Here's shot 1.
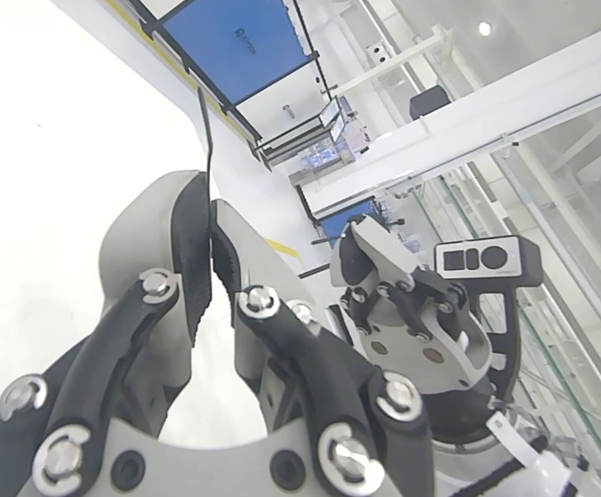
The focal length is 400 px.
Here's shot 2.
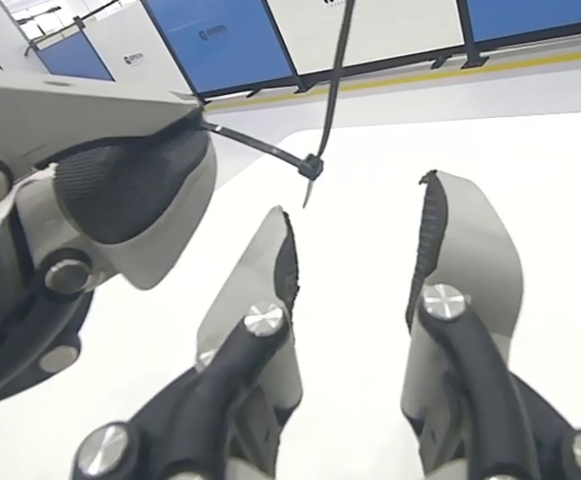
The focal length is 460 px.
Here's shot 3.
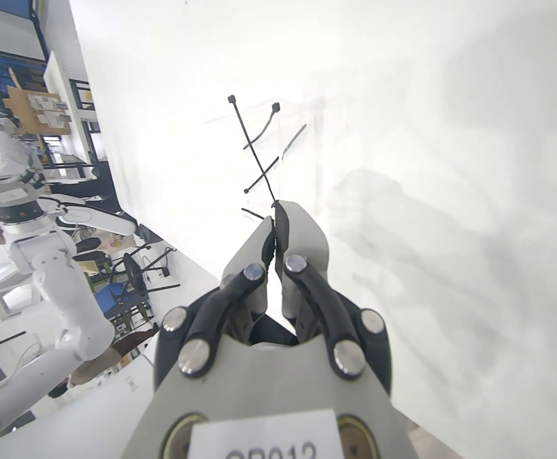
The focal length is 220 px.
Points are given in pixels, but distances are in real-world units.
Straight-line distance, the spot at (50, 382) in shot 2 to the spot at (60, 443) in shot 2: 0.1 m.
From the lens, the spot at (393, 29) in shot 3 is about 0.1 m away.
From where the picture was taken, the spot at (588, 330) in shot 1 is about 5.8 m away.
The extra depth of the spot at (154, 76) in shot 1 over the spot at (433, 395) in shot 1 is 1.9 m.
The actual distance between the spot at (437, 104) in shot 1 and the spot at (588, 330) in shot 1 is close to 3.5 m.
